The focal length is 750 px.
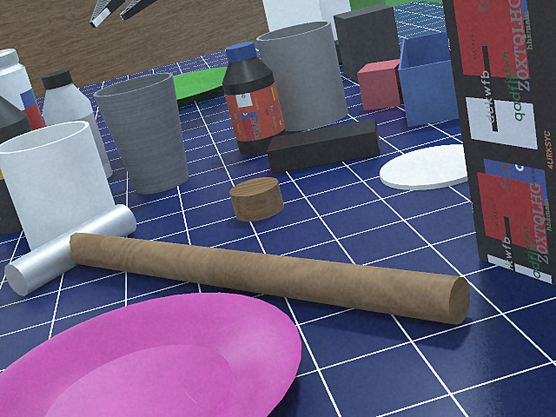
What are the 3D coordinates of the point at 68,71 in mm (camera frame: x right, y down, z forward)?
(-219, -143, 784)

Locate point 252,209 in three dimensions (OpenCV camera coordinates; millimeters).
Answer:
(-20, 1, 594)

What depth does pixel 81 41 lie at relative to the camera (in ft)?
15.919

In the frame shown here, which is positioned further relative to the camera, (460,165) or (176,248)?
(460,165)

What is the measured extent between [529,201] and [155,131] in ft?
1.300

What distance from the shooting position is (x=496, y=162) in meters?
0.409

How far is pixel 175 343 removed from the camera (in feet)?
1.416

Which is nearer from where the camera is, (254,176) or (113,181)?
(254,176)

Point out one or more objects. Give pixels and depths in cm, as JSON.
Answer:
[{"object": "coaster", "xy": [426, 168], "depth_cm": 60.8}, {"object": "mug", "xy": [55, 180], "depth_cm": 60.7}]

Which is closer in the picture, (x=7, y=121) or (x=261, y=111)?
(x=7, y=121)

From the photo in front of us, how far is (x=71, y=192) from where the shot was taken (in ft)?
2.018

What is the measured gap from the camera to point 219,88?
1.132 metres

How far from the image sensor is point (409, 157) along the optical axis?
25.31 inches

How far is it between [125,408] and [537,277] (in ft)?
0.760

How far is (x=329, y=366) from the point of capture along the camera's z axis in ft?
1.256

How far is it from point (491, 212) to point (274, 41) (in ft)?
1.383

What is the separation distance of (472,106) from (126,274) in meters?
0.282

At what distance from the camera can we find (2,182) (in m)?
0.692
